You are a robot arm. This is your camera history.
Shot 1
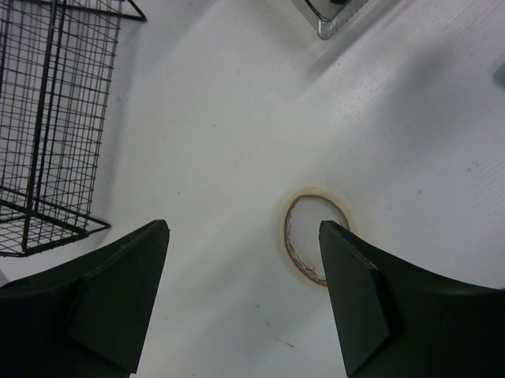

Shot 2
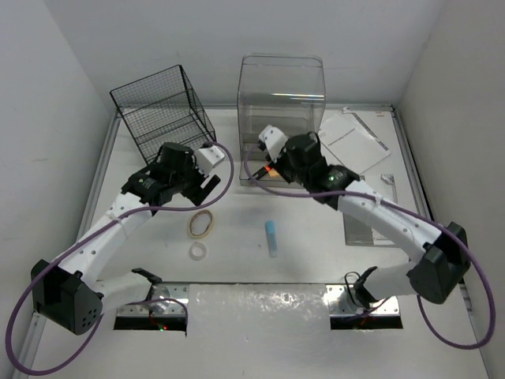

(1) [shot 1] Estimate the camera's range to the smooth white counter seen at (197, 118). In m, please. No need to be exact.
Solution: Estimated at 0.33 metres.
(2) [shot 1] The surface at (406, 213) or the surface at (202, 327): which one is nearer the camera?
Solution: The surface at (406, 213), by the look of it.
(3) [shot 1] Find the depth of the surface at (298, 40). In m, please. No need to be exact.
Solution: Approximately 0.30 metres.
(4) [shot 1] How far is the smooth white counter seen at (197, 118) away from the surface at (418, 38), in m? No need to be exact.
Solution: Estimated: 0.22 metres.
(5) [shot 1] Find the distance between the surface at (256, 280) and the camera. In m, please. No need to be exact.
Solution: Depth: 0.34 metres.
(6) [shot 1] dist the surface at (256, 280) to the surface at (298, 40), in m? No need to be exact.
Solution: That's roughly 0.25 metres.
